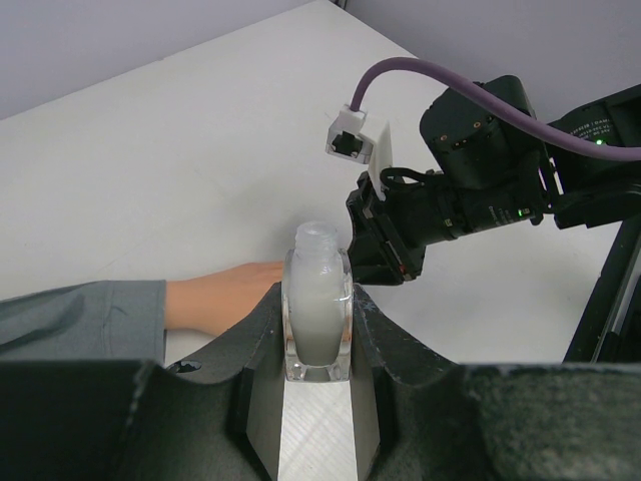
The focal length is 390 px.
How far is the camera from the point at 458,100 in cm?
26.3

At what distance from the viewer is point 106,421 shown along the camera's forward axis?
1.24 inches

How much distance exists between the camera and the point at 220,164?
516 millimetres

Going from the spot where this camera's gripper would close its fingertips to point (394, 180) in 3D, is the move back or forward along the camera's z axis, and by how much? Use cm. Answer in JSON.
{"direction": "forward", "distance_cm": 16.9}

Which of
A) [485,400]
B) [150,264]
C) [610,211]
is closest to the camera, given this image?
[485,400]

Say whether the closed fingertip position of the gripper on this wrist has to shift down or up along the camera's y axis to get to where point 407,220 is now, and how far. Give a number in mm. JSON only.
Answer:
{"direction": "up", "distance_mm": 38}

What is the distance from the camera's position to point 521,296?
19.67 inches

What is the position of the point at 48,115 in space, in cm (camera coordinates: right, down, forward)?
(-35.4, -16.9, 50.2)

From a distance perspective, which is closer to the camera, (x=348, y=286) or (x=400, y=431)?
(x=400, y=431)

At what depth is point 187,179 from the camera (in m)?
0.49

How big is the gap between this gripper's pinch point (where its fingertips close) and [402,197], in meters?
0.19

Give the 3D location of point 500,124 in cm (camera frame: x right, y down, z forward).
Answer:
(11.4, -7.8, 24.9)

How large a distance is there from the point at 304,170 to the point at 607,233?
0.47 metres

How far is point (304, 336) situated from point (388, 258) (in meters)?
0.24

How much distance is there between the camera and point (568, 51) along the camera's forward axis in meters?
0.64

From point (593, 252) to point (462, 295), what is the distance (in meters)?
0.25

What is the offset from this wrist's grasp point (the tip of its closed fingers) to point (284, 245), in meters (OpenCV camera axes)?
(-0.043, -0.019, 0.319)

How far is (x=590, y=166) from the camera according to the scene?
0.24 m

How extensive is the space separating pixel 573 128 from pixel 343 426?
0.31 metres

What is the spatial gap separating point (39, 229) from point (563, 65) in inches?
31.65

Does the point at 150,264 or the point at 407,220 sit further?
the point at 150,264

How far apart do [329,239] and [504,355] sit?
0.41 metres

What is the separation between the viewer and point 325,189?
528 mm

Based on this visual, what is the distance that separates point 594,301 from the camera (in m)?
0.52

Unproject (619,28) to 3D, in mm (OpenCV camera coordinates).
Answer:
(447, -328, 586)

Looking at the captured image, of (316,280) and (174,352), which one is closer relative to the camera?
(316,280)

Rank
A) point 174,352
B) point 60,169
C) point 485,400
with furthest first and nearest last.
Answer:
point 60,169 → point 174,352 → point 485,400
